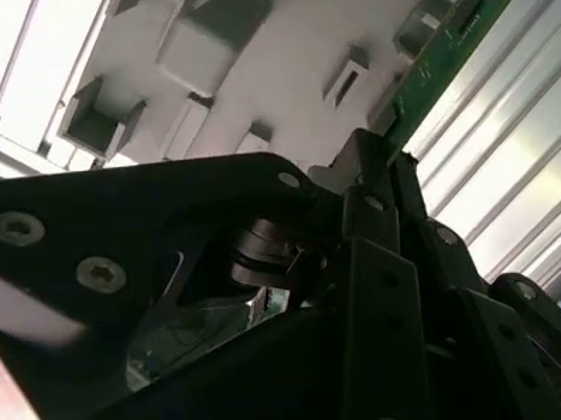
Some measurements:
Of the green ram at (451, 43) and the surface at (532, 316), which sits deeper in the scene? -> The green ram at (451, 43).
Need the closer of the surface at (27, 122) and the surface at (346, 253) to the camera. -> The surface at (346, 253).
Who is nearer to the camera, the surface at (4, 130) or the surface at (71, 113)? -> The surface at (71, 113).
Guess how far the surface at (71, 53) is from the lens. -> Roughly 40.2 cm.
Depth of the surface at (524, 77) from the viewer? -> Roughly 36.9 cm.
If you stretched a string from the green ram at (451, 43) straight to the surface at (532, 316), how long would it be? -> Roughly 8.0 cm.
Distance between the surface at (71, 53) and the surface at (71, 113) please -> Roughly 5.4 cm.
